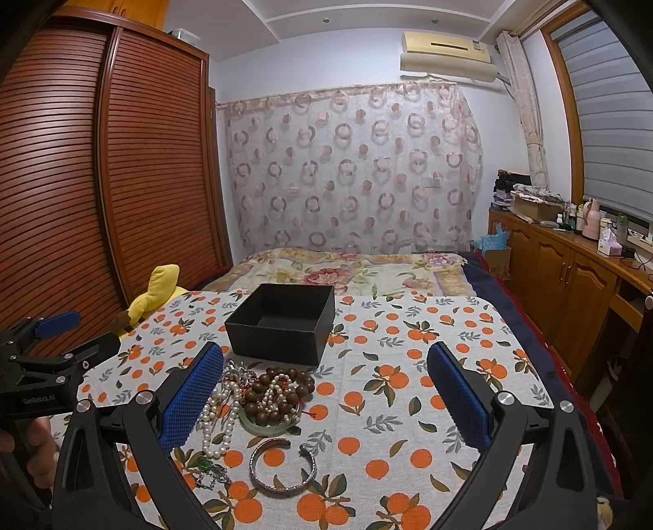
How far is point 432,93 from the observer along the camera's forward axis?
1.597 meters

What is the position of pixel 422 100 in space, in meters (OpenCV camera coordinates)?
(0.833, -1.492, 1.644)

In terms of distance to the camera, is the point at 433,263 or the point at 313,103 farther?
the point at 313,103

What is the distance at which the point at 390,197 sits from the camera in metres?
2.035

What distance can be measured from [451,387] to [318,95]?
7.743 feet

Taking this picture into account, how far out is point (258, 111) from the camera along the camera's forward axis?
6.263ft

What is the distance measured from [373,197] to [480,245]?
0.978 m

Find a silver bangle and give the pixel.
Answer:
(283, 468)

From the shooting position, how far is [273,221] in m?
2.287

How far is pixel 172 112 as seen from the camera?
871 millimetres

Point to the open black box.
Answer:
(282, 326)

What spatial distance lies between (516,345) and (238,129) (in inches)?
99.32

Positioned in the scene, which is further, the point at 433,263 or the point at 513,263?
the point at 513,263

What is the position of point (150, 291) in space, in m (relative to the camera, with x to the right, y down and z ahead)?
(-0.505, 0.048, 0.603)

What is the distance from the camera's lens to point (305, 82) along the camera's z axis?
69.34 inches

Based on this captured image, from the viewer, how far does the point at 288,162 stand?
2.067 metres

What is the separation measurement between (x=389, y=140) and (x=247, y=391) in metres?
2.138

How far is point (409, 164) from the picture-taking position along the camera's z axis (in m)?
1.898

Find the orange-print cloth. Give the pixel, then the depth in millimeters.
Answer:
(408, 367), 293 millimeters

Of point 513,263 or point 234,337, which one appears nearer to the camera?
point 234,337
